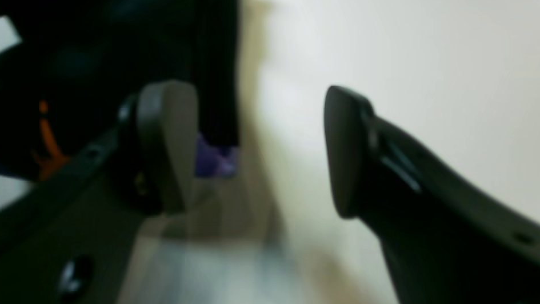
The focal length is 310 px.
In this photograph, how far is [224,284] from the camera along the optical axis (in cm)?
19.5

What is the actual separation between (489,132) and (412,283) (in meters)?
0.145

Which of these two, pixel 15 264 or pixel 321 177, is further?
pixel 321 177

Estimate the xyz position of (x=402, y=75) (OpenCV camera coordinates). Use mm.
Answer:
(84, -49, 199)

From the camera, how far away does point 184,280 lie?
0.201 metres

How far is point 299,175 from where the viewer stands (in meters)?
0.199

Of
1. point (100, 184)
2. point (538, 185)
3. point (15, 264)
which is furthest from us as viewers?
point (538, 185)

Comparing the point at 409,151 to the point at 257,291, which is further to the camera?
the point at 257,291

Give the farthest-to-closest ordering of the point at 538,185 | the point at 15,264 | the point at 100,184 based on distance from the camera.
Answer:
the point at 538,185 → the point at 100,184 → the point at 15,264

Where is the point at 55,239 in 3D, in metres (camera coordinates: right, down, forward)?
(-0.041, 0.017, 0.060)

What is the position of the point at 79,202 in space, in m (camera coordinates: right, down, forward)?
(-0.041, 0.011, 0.066)

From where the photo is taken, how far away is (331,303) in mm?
179

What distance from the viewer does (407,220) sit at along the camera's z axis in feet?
0.247

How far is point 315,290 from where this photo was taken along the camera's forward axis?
0.183 metres

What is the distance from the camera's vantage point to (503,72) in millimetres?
186

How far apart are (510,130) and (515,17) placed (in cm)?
7.3

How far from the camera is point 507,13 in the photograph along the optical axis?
0.633 feet

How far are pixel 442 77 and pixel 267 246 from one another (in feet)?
0.488

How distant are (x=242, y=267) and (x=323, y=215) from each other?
2.30 inches

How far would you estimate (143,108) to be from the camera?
82mm

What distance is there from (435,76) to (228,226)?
0.522 feet

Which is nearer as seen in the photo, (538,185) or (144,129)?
(144,129)

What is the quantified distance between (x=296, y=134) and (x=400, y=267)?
13.2cm
